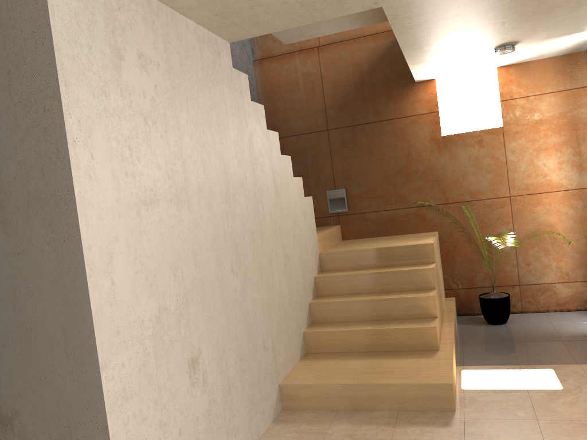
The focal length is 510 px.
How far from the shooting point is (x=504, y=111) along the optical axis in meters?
5.14

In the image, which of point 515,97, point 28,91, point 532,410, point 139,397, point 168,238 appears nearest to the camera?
point 28,91

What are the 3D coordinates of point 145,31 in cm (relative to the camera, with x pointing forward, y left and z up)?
(240, 70, 89)

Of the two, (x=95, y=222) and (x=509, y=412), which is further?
(x=509, y=412)

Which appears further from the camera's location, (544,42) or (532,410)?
(544,42)

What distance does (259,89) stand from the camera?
5.92 meters

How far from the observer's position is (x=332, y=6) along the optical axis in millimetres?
2908

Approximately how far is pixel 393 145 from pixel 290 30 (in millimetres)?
1900

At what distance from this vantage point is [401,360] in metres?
3.69

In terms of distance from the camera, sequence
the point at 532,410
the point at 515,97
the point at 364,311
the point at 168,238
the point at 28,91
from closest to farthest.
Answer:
the point at 28,91, the point at 168,238, the point at 532,410, the point at 364,311, the point at 515,97

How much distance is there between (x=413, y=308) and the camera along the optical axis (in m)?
4.08

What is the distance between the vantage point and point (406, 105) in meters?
5.43

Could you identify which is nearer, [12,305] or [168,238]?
[12,305]

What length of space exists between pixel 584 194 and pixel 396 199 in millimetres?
1820

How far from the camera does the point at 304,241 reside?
4.42 metres

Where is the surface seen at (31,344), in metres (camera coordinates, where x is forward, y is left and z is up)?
(1.96, 1.01, -0.48)

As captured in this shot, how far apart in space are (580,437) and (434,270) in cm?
177

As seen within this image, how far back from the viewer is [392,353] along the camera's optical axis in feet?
12.6

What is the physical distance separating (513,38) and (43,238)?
3.80m

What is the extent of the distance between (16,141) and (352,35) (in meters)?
4.46

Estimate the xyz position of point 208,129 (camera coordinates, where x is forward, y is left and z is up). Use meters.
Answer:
(2.91, 0.48, 0.52)

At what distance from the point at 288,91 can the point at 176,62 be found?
3.28m

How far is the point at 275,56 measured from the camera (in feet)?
19.1
